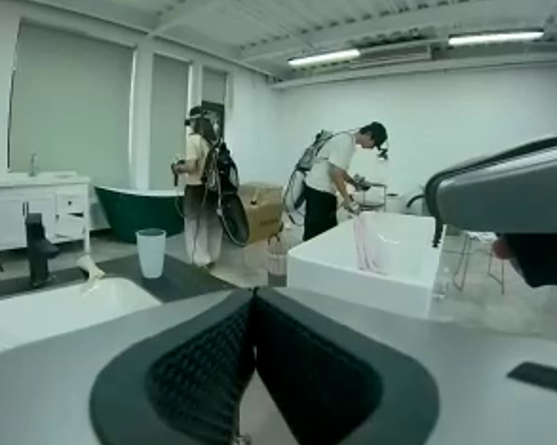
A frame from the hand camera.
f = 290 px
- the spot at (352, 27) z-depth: 10.6ft
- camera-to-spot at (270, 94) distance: 17.2ft
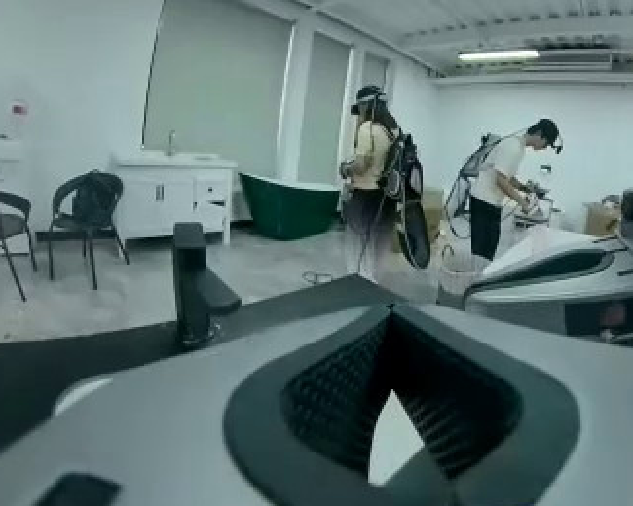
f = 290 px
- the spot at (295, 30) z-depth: 9.7ft
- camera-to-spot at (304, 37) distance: 9.9ft
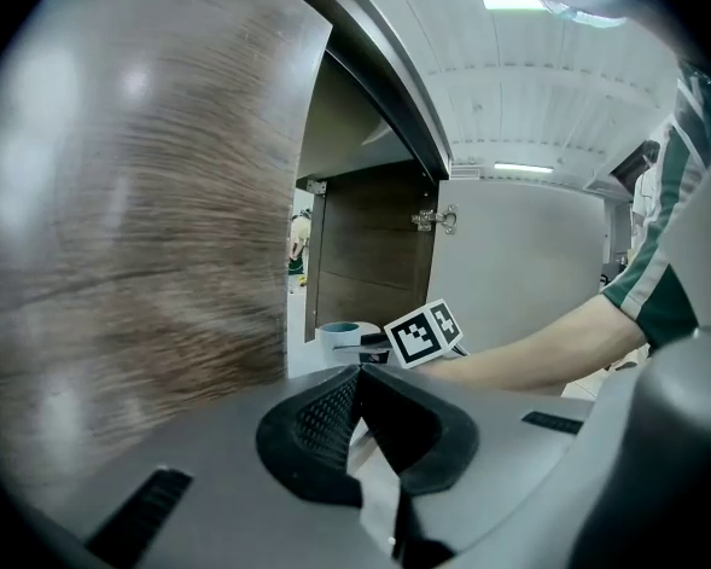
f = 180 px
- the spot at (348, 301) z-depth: 1.9ft
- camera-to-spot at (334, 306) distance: 2.0ft
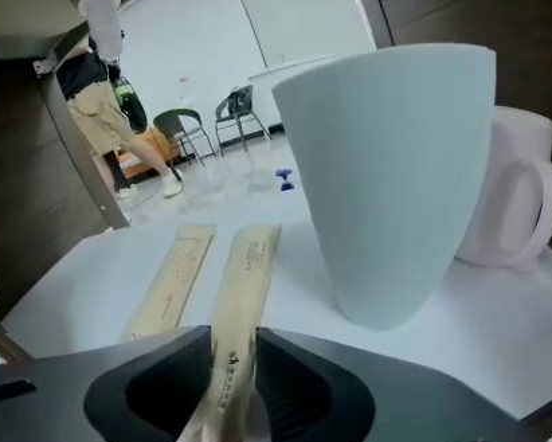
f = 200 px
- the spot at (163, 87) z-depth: 8.0ft
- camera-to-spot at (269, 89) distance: 7.0ft
